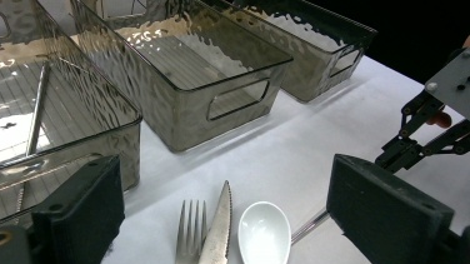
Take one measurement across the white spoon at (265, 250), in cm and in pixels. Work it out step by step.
Physical span ≈ 4.1 cm
Endpoints: (240, 250), (289, 250)
Apparent span = 289 - 240 = 49 px
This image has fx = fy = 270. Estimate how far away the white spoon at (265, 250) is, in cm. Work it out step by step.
Distance = focal length × physical span / apparent span = 270 × 4.1 / 49 = 22.6 cm
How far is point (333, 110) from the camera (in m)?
0.378
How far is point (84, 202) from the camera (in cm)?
6.9
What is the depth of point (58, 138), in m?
0.263
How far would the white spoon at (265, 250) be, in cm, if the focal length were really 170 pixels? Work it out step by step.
Distance = focal length × physical span / apparent span = 170 × 4.1 / 49 = 14.2 cm
